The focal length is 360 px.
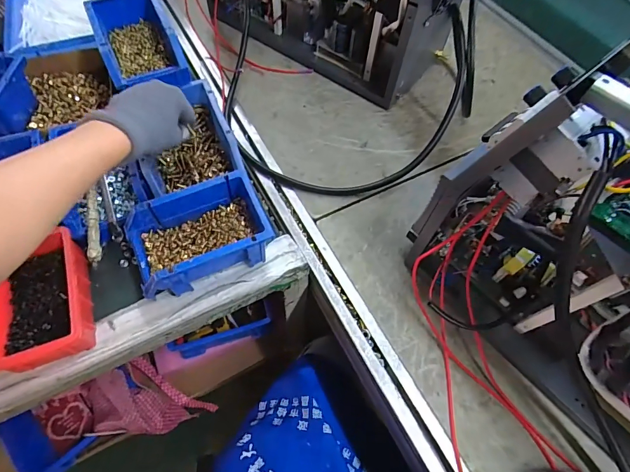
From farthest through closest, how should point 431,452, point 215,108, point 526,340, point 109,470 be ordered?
point 109,470
point 215,108
point 526,340
point 431,452

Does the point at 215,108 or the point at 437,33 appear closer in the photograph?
the point at 215,108

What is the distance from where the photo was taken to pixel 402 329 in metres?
0.466

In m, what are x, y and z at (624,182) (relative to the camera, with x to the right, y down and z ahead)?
(0.219, -0.038, 0.264)

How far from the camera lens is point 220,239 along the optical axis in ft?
1.499

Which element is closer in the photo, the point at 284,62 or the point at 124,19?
the point at 124,19

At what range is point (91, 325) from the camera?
41.2cm

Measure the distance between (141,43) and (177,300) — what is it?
0.401 meters

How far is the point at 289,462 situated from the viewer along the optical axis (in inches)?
19.03

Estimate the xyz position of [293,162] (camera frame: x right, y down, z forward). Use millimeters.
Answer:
(-36, -121, 592)

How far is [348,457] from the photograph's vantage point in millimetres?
523

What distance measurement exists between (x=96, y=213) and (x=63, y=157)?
178 mm

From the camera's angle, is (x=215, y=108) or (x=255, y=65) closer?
(x=215, y=108)

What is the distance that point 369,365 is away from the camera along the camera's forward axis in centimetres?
44.3

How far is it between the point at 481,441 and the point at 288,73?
2.159 feet

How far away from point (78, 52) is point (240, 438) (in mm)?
652

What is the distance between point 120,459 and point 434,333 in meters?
0.998

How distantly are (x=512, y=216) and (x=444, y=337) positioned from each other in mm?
166

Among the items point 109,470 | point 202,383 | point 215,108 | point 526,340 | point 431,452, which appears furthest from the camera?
point 109,470

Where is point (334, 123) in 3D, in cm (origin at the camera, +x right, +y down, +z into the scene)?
(3.3, -19.6, 63.1)

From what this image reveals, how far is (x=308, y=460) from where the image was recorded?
1.596 ft

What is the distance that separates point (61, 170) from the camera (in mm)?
281

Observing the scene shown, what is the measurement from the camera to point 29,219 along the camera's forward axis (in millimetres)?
255
